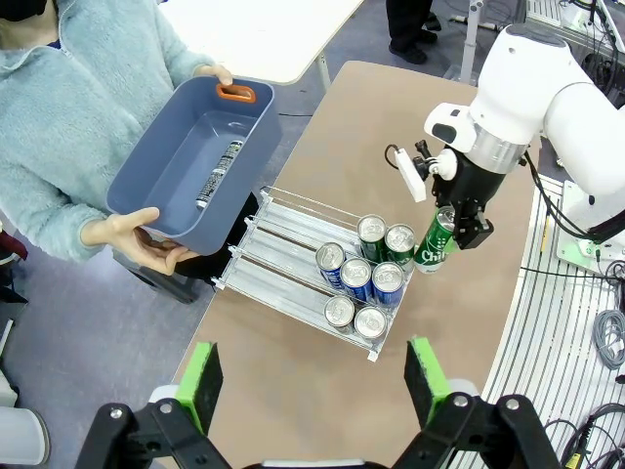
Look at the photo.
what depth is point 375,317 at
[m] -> 0.552 metres.
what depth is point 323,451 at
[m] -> 0.587 metres.
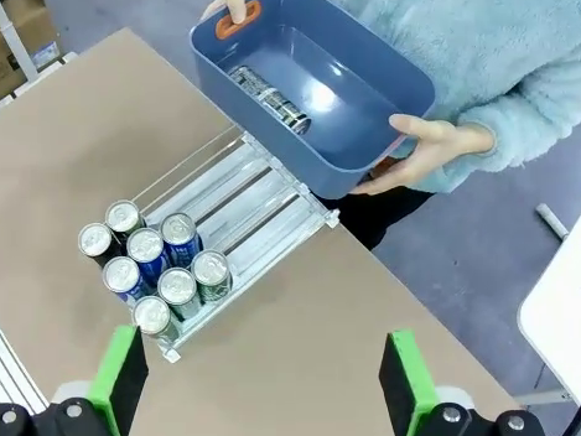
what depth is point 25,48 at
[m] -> 1.698 metres.
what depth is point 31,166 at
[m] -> 0.783 metres.
